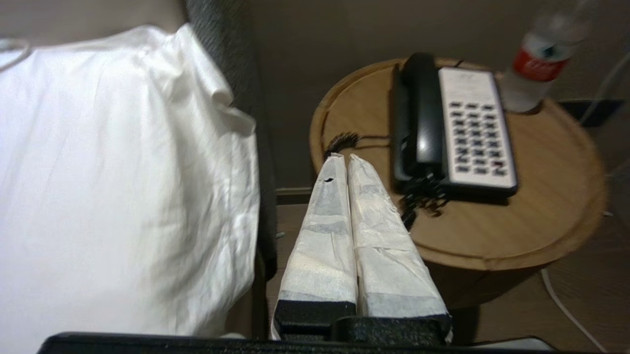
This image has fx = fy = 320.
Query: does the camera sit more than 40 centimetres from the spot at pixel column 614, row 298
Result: Yes.
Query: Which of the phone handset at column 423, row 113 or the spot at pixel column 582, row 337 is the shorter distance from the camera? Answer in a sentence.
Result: Looking at the phone handset at column 423, row 113 and the spot at pixel column 582, row 337, what sits nearer the lens is the phone handset at column 423, row 113.
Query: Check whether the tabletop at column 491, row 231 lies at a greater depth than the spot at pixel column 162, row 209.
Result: Yes.
